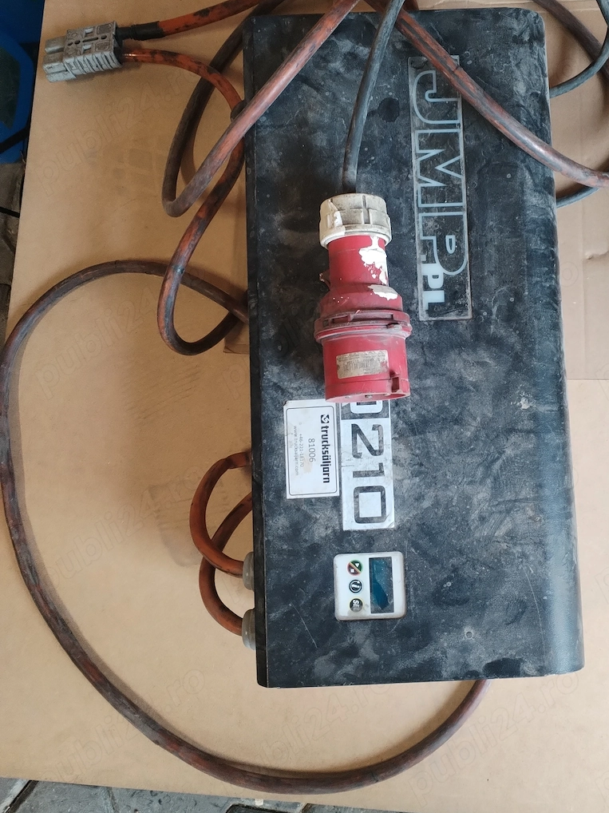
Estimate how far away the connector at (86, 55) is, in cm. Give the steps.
Edge pixels: (43, 60), (118, 45)
Real size ≈ 8.8 cm
Apparent size = √((118 − 43)² + (60 − 45)²) = 76 px
Focal length ≈ 800 px
Depth = focal length × real size ÷ apparent size = 800 × 8.8 ÷ 76 = 92.6 cm
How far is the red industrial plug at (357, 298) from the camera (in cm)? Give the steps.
Edge pixels: (363, 193), (363, 401)
Real size ≈ 15.8 cm
Apparent size = 401 − 193 = 208 px
Depth = focal length × real size ÷ apparent size = 800 × 15.8 ÷ 208 = 60.8 cm
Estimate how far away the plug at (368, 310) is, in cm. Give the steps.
Edge pixels: (363, 194), (362, 401)
Real size ≈ 15.8 cm
Apparent size = √((363 − 362)² + (401 − 194)²) = 207 px
Depth = focal length × real size ÷ apparent size = 800 × 15.8 ÷ 207 = 61.1 cm
